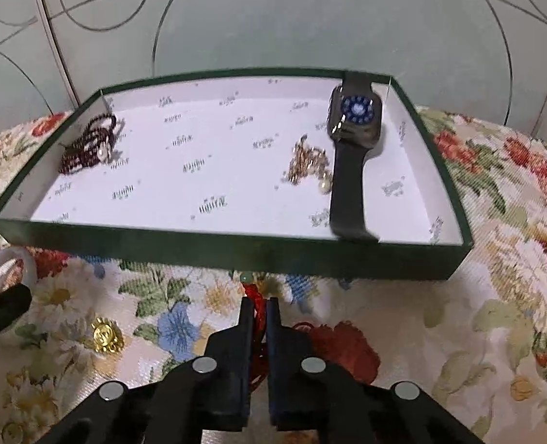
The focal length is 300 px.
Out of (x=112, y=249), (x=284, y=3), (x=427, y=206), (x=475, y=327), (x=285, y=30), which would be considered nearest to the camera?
(x=475, y=327)

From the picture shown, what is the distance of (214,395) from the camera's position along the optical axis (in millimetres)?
68

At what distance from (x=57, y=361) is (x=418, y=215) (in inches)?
9.51

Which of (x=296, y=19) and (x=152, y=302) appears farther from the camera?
(x=296, y=19)

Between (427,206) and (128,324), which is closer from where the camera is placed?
(128,324)

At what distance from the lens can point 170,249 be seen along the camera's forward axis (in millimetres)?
148

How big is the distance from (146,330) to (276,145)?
0.17 meters

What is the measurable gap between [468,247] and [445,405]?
3.11 inches

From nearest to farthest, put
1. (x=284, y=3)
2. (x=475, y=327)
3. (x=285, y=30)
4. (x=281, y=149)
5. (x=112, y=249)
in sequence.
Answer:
1. (x=475, y=327)
2. (x=112, y=249)
3. (x=281, y=149)
4. (x=284, y=3)
5. (x=285, y=30)

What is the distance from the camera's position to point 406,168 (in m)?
0.21

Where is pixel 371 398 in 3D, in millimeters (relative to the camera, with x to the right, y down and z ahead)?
(28, 48, 68)

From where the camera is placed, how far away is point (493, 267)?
0.506ft

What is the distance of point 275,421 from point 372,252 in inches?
3.54

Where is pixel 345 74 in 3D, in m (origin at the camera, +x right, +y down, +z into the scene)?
(0.069, -0.140, 0.253)

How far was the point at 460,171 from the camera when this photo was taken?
0.21 meters

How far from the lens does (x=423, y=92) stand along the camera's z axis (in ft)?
1.04

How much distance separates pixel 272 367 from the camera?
8.0 cm

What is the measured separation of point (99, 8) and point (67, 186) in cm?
25.3

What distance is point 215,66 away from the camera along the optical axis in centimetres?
33.1

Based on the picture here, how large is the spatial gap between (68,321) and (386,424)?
17.2cm

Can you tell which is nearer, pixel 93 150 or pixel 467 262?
pixel 467 262

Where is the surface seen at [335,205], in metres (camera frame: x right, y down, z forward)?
(0.039, -0.011, 0.187)

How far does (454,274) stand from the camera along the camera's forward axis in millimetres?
153
